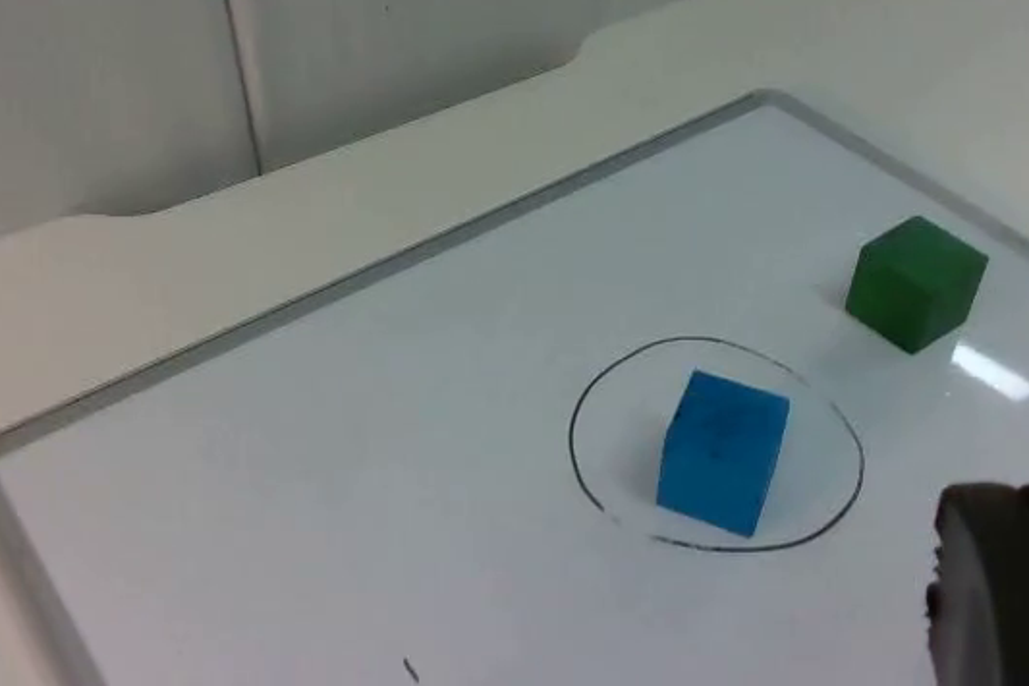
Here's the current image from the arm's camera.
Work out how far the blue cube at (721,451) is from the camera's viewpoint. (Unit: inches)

Around 21.1 inches.

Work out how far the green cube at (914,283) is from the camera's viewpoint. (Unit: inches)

Around 24.9 inches.

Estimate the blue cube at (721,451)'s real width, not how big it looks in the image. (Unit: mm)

Best guess: 51 millimetres.

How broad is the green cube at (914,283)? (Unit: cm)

7.3 centimetres wide.

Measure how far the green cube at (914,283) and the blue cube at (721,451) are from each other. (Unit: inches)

Somewhere around 6.6 inches.

